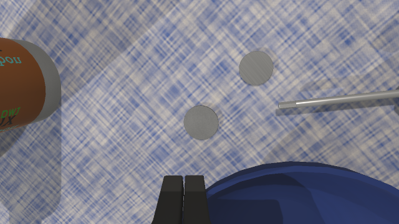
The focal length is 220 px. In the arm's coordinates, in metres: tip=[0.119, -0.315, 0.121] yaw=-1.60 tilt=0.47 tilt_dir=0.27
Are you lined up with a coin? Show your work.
Coin: at (200, 122)
Where the gripper would land: (200, 144)
Offset right in the image ≈ 0.001 m
Offset up in the image ≈ 0.017 m
Image right, in the arm's axes = (cos(yaw), sin(yaw)) = (cos(-1.60), sin(-1.60)) = (-0.029, -1.000)
Image up, in the arm's axes = (-sin(yaw), cos(yaw)) = (1.000, -0.029)
Move = offset right * image right + offset up * image up = 0.001 * (-0.029, -1.000) + 0.017 * (1.000, -0.029) = (0.017, -0.001) m
New position = tip + move = (0.119, -0.315) + (0.017, -0.001) = (0.136, -0.316) m
Distance to move = sqrt(0.017^2 + (-0.001)^2) = 0.017 m
Lined up (within 0.02 m)? 0.017 < 0.02, so yes
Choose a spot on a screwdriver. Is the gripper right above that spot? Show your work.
Screwdriver: at (339, 99)
Where the gripper would land: (200, 144)
Offset right in the image ≈ 0.087 m
Offset up in the image ≈ 0.036 m
Image right, in the arm's axes = (cos(yaw), sin(yaw)) = (cos(-1.60), sin(-1.60)) = (-0.029, -1.000)
Image up, in the arm's axes = (-sin(yaw), cos(yaw)) = (1.000, -0.029)
Move = offset right * image right + offset up * image up = 0.087 * (-0.029, -1.000) + 0.036 * (1.000, -0.029) = (0.033, -0.088) m
New position = tip + move = (0.119, -0.315) + (0.033, -0.088) = (0.152, -0.403) m
Distance to move = sqrt(0.033^2 + (-0.088)^2) = 0.094 m
Lined up (within 0.02 m)? 0.094 >= 0.02, so no
